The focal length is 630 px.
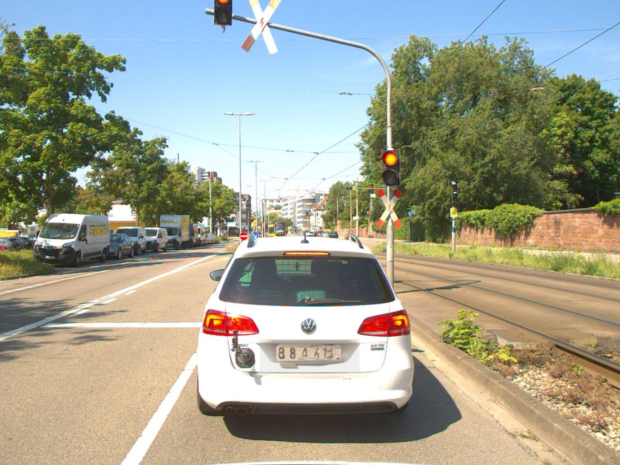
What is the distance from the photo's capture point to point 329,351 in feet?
14.7

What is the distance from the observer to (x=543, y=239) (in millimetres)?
35467

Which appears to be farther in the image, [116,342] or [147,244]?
[147,244]

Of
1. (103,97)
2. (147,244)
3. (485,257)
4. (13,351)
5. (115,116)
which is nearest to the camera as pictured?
(13,351)

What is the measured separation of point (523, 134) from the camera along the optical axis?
51.3 m

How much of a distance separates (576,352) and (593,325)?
1516mm

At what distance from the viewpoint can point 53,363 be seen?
715cm

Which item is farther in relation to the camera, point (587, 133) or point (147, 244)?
point (587, 133)

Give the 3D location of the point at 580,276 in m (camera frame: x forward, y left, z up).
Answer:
(17.35, -7.42, -1.16)

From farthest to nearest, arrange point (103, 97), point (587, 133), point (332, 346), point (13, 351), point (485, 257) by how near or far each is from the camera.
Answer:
point (587, 133), point (103, 97), point (485, 257), point (13, 351), point (332, 346)

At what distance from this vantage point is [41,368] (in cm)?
687

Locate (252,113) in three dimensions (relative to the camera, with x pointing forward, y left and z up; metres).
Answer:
(48.59, 4.44, 8.81)

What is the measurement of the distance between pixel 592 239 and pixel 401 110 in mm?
27374

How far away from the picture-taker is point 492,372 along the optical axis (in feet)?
20.5

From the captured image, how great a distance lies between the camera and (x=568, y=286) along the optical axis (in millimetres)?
14760

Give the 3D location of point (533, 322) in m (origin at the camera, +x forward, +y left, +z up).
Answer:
(9.25, -3.26, -1.26)

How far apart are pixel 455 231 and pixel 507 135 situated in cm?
865

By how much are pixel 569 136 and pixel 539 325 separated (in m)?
71.8

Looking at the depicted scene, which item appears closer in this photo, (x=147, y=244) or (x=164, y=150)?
(x=147, y=244)

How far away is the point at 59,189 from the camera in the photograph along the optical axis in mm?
35358

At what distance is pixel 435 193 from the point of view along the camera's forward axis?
52560mm

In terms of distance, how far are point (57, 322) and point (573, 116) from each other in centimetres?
7934

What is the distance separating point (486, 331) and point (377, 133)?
5110cm
